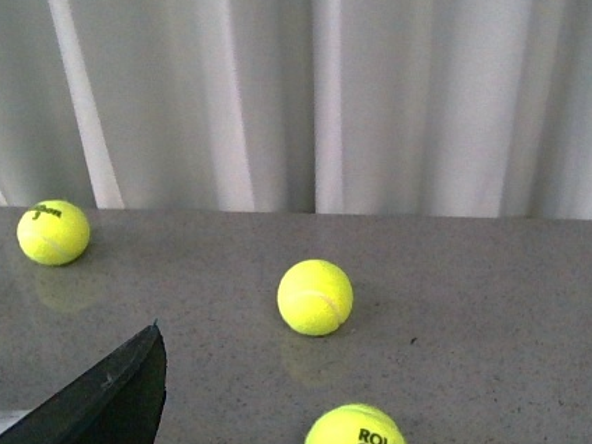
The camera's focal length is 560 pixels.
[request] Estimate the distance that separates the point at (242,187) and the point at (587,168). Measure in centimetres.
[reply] 42.4 cm
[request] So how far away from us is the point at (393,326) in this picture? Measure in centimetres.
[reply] 51.4 cm
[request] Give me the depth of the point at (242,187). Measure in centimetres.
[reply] 69.4 cm
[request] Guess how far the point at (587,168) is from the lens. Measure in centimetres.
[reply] 65.1 cm
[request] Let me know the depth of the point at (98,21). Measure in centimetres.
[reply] 59.2 cm
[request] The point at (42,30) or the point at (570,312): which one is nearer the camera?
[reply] the point at (570,312)
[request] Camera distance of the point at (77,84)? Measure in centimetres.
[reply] 62.2 cm
